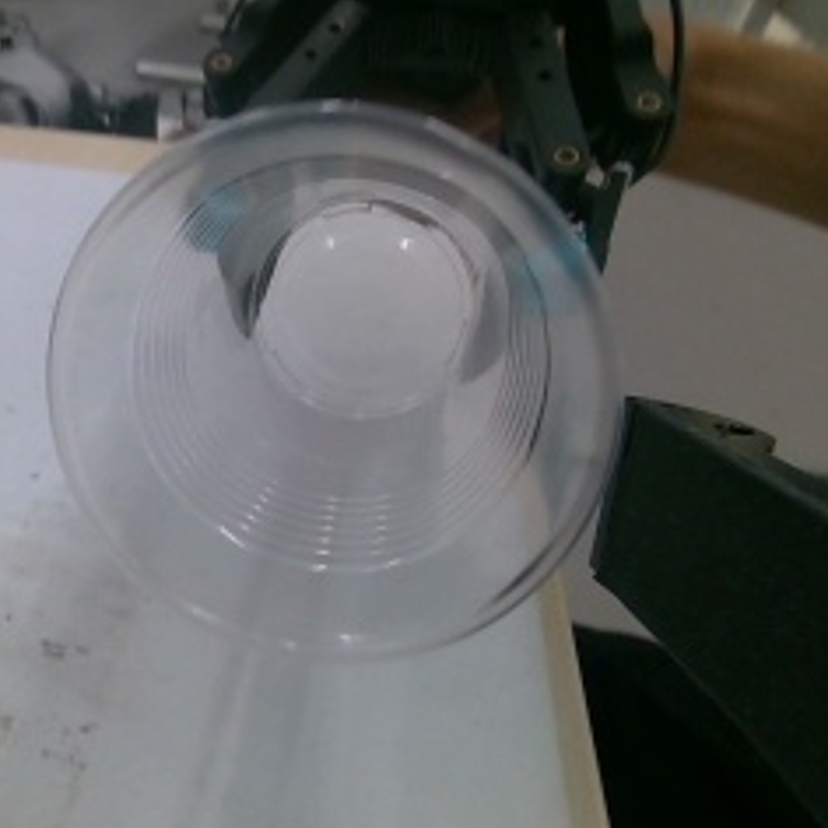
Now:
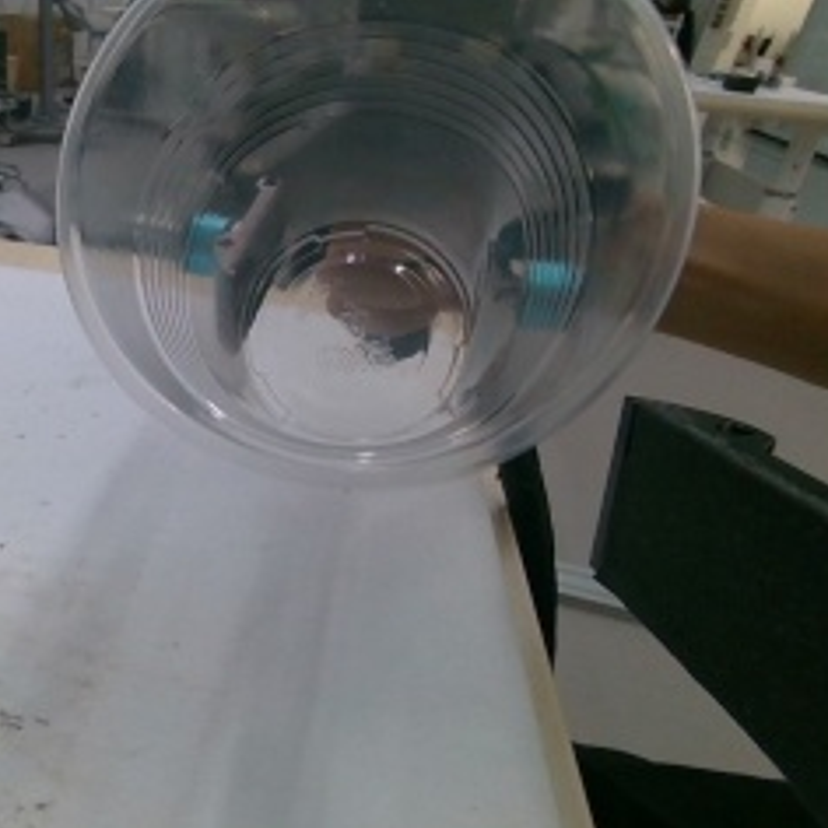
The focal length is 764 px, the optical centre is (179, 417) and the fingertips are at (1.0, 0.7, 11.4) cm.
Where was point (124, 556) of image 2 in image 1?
[152, 487]
